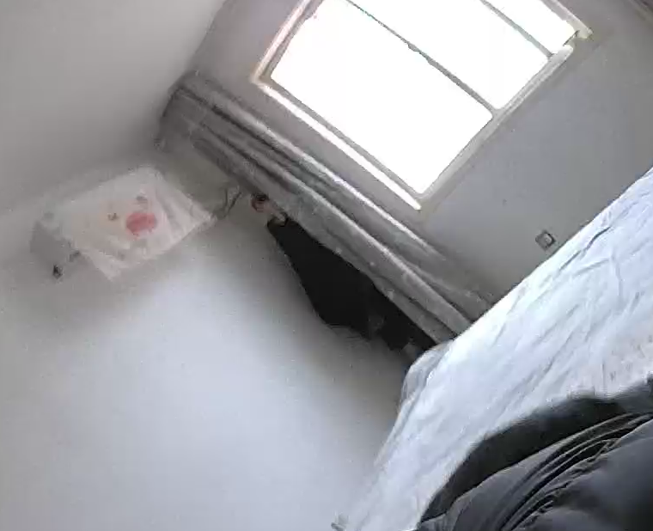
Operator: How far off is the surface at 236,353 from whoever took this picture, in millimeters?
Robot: 2441 millimeters, roughly.
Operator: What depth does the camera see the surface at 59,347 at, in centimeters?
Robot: 202.7 centimeters, roughly.
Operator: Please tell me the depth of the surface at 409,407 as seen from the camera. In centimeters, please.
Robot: It's 177.1 centimeters away.
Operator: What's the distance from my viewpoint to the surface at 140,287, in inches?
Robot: Roughly 96.1 inches.
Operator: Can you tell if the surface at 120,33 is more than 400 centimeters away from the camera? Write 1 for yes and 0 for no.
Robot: 0
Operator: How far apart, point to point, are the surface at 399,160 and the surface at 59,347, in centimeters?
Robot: It's about 196.2 centimeters.
